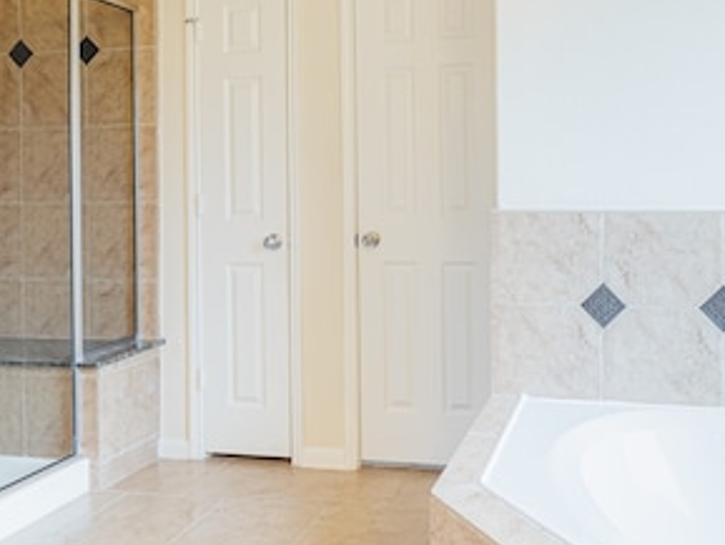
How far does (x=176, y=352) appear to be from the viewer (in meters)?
3.15

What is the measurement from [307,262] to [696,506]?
5.80 ft

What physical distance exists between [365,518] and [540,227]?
120 centimetres

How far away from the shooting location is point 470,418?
2711 millimetres

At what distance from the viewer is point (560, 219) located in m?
1.84

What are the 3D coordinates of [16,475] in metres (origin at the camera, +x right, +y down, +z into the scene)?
(-1.14, 0.67, 2.76)

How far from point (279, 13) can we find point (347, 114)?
1.67ft

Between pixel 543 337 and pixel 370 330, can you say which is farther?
pixel 370 330

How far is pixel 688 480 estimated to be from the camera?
159 centimetres

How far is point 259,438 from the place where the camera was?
10.0 feet

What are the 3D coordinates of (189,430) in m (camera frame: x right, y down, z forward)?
(-0.67, 0.63, 3.15)

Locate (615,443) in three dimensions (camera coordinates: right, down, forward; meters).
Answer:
(0.61, 0.41, 1.63)

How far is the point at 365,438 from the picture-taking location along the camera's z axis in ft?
9.49

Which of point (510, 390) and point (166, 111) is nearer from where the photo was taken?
point (510, 390)

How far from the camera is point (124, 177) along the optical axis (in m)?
3.12

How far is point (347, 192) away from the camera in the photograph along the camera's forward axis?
279 cm

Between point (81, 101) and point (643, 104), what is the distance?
7.46 ft

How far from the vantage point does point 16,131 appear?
9.99ft

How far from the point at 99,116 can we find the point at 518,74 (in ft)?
6.30

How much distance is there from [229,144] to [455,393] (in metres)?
1.36

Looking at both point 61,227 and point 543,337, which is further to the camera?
point 61,227
